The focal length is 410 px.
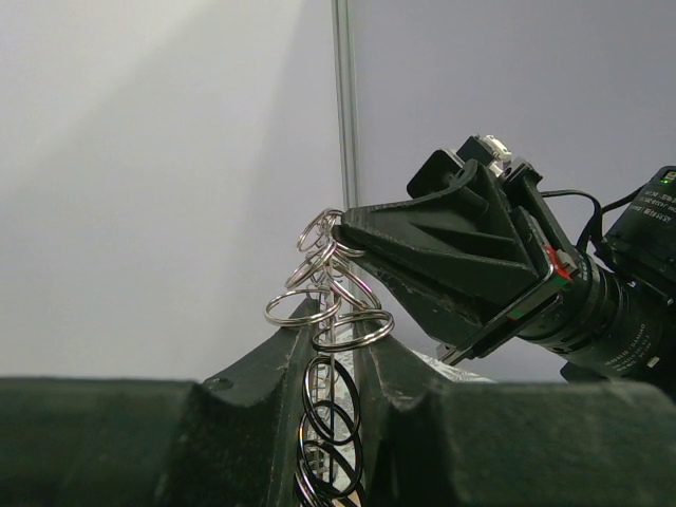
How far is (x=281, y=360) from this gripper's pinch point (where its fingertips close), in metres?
0.060

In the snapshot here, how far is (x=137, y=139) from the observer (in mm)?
632

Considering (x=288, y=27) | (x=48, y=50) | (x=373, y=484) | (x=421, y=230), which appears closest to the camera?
(x=373, y=484)

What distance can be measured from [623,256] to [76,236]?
656 millimetres

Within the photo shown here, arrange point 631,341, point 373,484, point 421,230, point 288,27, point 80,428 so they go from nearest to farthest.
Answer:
point 80,428, point 373,484, point 421,230, point 631,341, point 288,27

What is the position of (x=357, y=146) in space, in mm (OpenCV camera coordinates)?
(39, -259, 941)

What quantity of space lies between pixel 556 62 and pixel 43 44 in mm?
728

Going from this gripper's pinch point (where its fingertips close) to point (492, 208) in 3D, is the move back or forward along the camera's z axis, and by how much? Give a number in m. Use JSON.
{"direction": "forward", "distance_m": 0.052}

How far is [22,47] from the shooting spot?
0.517 meters

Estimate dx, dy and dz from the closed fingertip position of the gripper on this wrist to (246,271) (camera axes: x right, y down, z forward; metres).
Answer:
(-0.183, 0.007, 0.669)

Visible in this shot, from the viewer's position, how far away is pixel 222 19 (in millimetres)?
697

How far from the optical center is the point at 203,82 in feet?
2.270

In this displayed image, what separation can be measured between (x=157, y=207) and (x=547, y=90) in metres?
0.656

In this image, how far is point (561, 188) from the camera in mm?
671

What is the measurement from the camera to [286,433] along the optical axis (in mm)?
63

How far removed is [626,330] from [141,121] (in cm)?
66.9

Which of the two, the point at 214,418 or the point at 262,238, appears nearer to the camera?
the point at 214,418

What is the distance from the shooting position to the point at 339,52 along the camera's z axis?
882 mm

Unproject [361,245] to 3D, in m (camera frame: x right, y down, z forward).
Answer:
(0.008, -0.005, 0.156)

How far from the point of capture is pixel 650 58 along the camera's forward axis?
0.551 meters

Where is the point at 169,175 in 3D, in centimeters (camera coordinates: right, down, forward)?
(-28.3, -13.8, 67.6)

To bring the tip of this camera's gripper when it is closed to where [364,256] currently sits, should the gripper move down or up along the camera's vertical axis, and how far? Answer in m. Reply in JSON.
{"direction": "up", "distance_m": 0.020}

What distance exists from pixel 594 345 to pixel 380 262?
13.8cm

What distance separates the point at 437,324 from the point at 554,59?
2.065 ft

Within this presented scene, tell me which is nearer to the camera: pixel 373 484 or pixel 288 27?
pixel 373 484

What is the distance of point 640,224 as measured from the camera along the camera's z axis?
22.1cm

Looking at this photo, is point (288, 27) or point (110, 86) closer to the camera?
point (110, 86)
